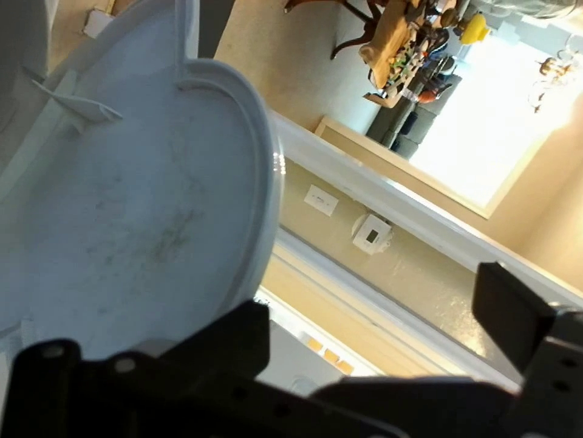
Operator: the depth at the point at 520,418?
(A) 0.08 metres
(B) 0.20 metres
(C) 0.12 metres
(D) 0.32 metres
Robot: (A)
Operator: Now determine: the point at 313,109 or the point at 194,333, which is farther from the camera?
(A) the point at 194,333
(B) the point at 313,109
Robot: (B)
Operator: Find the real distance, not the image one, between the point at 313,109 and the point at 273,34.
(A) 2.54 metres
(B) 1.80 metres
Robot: (B)
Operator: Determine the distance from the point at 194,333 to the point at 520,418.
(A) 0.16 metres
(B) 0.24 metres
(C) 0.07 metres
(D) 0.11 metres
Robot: (C)
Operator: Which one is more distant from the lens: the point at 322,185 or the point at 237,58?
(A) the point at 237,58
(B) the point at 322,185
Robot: (A)
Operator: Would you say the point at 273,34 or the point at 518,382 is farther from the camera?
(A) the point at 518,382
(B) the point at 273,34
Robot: (B)
